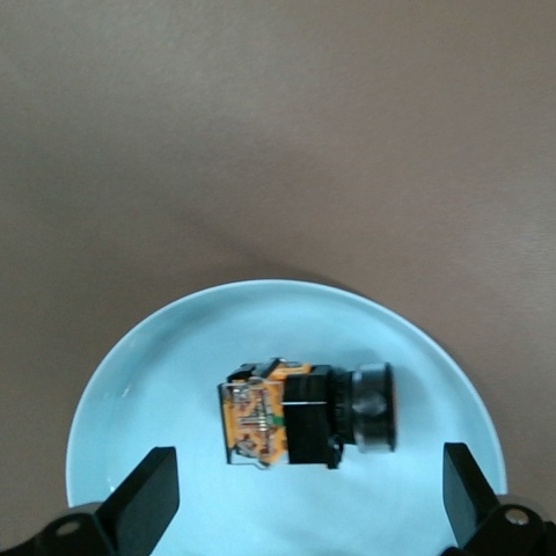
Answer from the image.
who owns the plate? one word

Unknown

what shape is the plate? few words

round and shallow

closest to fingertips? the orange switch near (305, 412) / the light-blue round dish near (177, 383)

orange switch

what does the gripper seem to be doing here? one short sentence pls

It seems to be picking up or placing a small electrical part on a plate.

